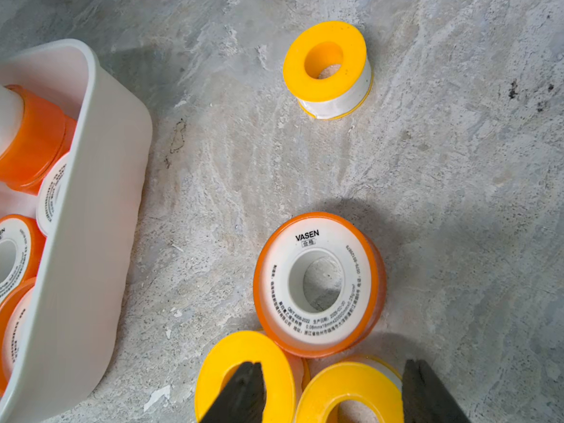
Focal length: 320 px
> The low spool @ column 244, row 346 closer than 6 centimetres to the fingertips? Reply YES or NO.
NO
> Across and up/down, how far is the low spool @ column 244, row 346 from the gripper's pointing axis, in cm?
left by 4.3 centimetres, down by 5.2 centimetres
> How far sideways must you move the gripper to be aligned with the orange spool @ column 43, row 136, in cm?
left by 21.1 centimetres
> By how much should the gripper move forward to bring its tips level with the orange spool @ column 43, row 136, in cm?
16.7 centimetres
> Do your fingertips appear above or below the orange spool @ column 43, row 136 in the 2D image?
below
